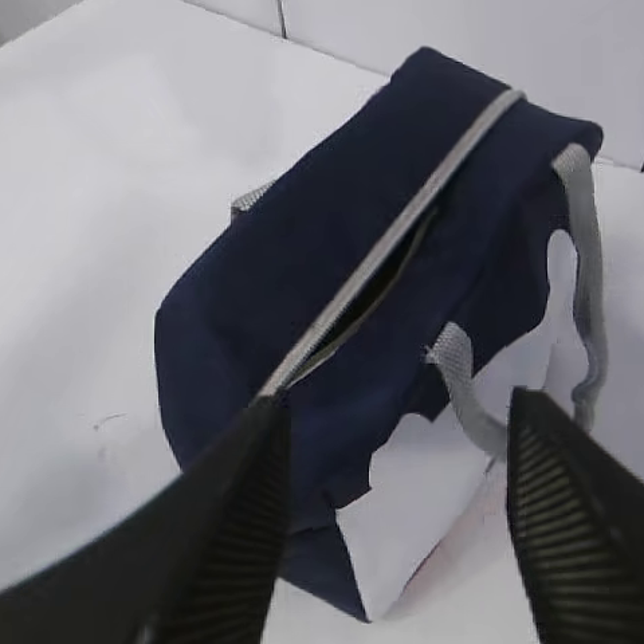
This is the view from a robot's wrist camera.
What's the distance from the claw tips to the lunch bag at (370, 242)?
The distance separating the lunch bag at (370, 242) from the fingertips is 11.9 centimeters.
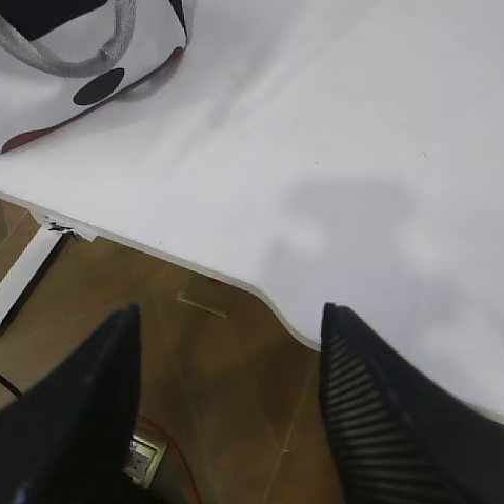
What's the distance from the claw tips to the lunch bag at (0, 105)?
The distance separating the lunch bag at (0, 105) from the fingertips is 39.2 centimeters.
